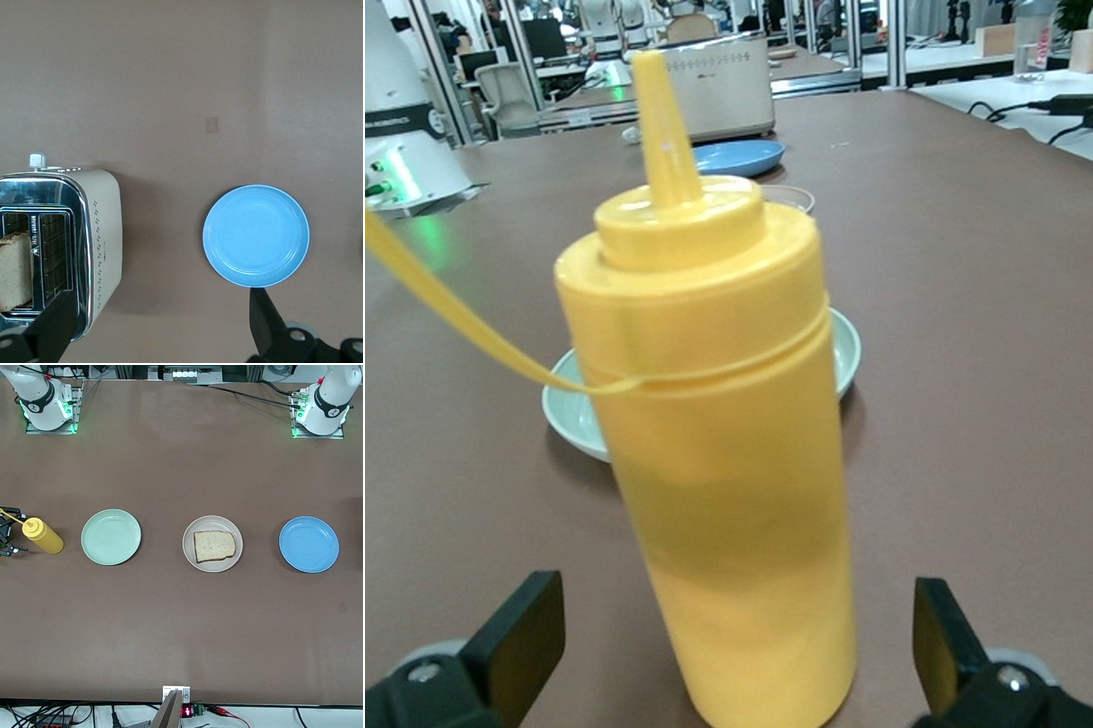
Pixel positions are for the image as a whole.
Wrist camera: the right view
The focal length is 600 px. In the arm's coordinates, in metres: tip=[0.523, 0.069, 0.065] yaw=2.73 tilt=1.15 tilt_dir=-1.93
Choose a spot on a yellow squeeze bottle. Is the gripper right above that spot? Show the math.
Yellow squeeze bottle: pixel (725, 464)
Going straight down, the gripper lands at: (744, 590)
Gap right in the image ≈ 0.006 m, after correcting for the viewing angle (in raw pixels, the point is left of the landing spot)
Gap up in the image ≈ -0.017 m, after correcting for the viewing angle (in raw pixels, the point is above the landing spot)
Image right, in the arm's axes = (cos(yaw), sin(yaw)) = (cos(2.73), sin(2.73)) = (-0.916, 0.400)
Image up, in the arm's axes = (-sin(yaw), cos(yaw)) = (-0.400, -0.916)
Move = gap right × image right + gap up × image up = 0.006 × (-0.916, 0.400) + (-0.017) × (-0.400, -0.916) = (0.001, 0.018) m
Goal = tip + move = (0.523, 0.069) + (0.001, 0.018) = (0.524, 0.087) m
Distance to move = √(0.001² + 0.018²) = 0.018 m
Lined up (within 0.02 m)? 0.018 < 0.02, so yes
